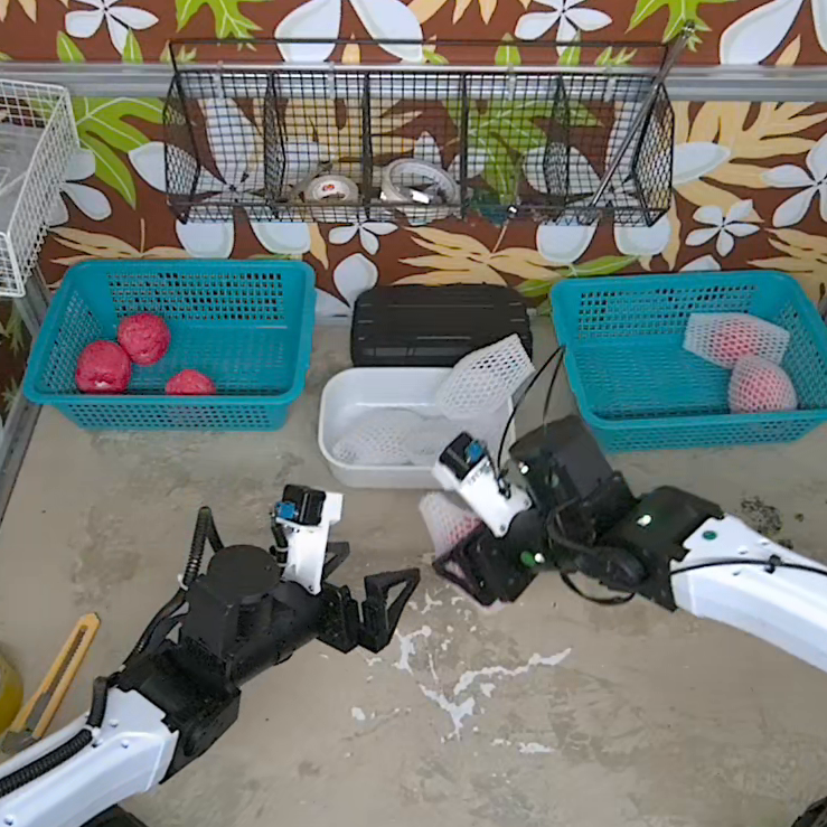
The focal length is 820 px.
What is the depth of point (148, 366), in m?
1.170
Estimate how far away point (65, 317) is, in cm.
113.9
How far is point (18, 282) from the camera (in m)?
0.819
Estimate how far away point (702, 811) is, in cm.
81.6
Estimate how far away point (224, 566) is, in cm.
64.3
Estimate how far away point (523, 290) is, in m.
1.209
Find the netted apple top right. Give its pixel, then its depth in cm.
(731, 339), 113.3 cm
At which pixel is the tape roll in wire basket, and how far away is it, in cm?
(329, 186), 97.9 cm
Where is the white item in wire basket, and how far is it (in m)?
(410, 179), 1.012 m
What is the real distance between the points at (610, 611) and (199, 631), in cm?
51.1
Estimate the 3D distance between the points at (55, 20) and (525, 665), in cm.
88.4
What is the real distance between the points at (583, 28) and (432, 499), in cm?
55.5
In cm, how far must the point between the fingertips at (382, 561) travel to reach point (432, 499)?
8.1
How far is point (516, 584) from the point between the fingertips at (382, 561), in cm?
14.4
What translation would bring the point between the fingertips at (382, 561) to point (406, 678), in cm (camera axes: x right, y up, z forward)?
2.6, -14.4, 8.2
